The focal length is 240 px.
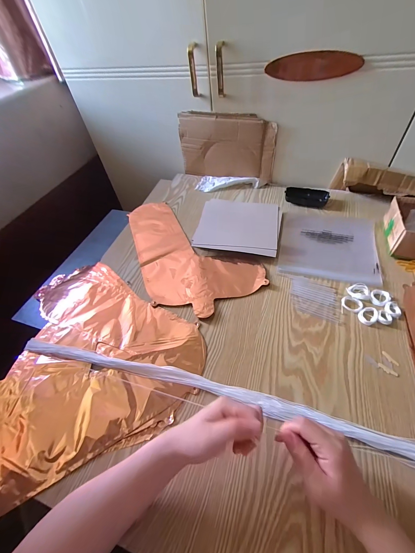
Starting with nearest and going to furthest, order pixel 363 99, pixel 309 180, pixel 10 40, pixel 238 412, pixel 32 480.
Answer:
pixel 238 412 → pixel 32 480 → pixel 363 99 → pixel 309 180 → pixel 10 40

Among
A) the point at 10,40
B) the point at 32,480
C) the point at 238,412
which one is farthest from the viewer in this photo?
the point at 10,40

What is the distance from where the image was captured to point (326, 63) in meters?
0.511

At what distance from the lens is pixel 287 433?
266 millimetres

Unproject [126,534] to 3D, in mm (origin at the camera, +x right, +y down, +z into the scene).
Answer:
(-97, 312, 299)

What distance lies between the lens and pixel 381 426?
0.343 m

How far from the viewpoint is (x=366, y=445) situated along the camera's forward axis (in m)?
0.331

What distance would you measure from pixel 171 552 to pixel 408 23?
97.6 centimetres

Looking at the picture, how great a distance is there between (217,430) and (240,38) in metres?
0.751

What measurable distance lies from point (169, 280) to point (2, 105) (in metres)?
0.811

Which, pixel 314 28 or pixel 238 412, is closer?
pixel 238 412

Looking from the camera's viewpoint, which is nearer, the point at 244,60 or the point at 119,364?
the point at 119,364

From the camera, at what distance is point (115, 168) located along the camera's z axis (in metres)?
1.015

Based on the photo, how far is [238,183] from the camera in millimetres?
743

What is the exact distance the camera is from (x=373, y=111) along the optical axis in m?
0.557

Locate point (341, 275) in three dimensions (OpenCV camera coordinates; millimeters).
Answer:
(278, -2, 504)

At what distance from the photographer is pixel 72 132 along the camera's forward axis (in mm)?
1036

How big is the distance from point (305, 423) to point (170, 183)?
74.6 cm

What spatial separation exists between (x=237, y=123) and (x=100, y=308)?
1.912ft

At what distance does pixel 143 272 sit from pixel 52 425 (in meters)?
0.316

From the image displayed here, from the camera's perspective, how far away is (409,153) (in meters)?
0.593

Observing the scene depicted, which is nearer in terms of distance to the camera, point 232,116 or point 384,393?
point 384,393

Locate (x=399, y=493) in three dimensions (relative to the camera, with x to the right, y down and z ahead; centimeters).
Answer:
(23.3, 26.4, 29.9)
